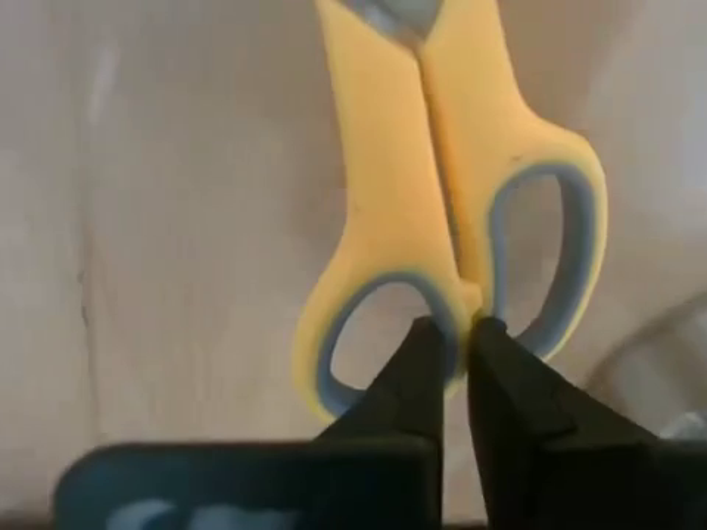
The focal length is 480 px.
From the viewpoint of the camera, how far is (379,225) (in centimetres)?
7.9

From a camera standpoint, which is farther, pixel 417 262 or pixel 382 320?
pixel 382 320

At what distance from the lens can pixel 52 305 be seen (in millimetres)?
117

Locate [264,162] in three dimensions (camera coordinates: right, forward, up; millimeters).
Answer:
(-17, 97, 20)

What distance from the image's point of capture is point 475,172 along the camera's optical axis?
78mm

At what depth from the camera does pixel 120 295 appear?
117mm

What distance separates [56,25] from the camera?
78 mm

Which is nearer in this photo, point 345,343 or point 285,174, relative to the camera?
point 285,174

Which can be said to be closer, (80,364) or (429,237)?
(429,237)

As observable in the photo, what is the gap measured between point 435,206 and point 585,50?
1.79 inches

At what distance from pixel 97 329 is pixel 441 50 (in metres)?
0.104

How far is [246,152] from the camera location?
0.095 metres

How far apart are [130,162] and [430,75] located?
0.059 metres

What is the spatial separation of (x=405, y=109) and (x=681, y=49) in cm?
6.4

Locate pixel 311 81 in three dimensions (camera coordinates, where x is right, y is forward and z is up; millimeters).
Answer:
(-7, 87, 33)

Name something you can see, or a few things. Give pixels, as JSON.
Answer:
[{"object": "scissors", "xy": [436, 192]}]

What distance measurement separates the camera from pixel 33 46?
0.261 feet

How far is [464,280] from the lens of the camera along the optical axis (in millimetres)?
94
